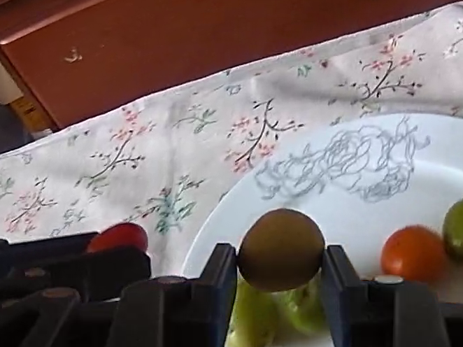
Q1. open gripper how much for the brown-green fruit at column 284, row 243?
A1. To grasp the brown-green fruit at column 284, row 243, the gripper must open about 2.2 cm.

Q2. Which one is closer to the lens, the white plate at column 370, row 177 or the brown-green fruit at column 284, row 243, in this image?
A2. Of the white plate at column 370, row 177 and the brown-green fruit at column 284, row 243, the one in front from the camera's view is the brown-green fruit.

